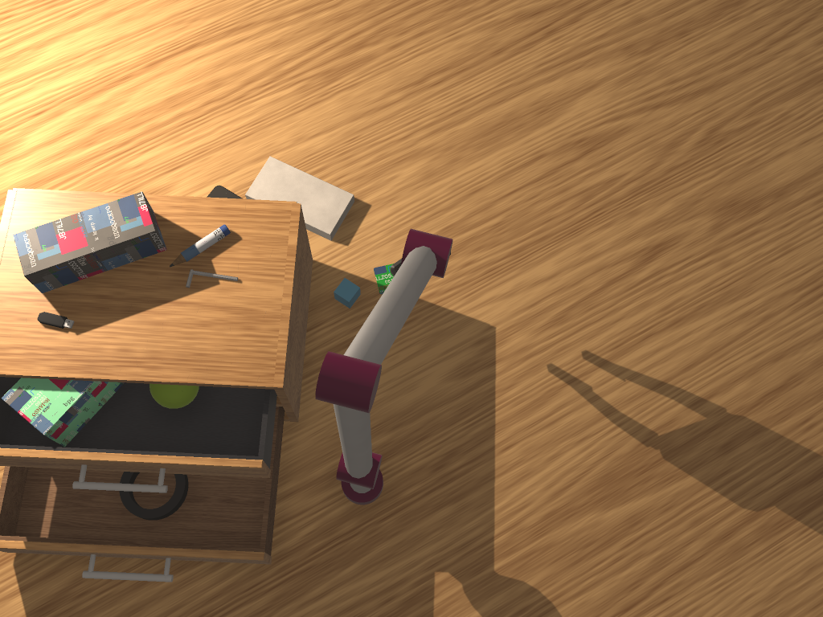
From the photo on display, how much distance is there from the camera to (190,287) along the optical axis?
1321 millimetres

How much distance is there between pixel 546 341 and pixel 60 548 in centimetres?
86.3

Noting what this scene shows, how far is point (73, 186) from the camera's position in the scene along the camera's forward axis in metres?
1.627

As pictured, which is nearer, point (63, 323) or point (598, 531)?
point (63, 323)

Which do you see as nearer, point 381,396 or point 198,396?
point 198,396

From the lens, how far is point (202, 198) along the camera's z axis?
137.4 cm

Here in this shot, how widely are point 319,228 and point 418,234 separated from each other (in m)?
0.500

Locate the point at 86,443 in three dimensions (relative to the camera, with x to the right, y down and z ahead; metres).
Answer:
(-0.505, 0.210, 1.335)

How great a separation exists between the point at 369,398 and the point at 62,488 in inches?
30.94

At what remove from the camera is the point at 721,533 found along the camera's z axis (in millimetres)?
1428

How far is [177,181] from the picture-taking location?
1.635 meters

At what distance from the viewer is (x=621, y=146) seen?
66.30 inches

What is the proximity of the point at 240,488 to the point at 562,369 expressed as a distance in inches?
23.19

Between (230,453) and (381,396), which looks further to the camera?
(381,396)

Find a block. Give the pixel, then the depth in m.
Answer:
[347, 292], 1.528 m

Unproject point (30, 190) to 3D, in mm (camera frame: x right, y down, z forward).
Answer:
(-609, -189, 1373)

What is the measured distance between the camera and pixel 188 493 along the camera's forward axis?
1.415m

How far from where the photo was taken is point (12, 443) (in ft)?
4.373
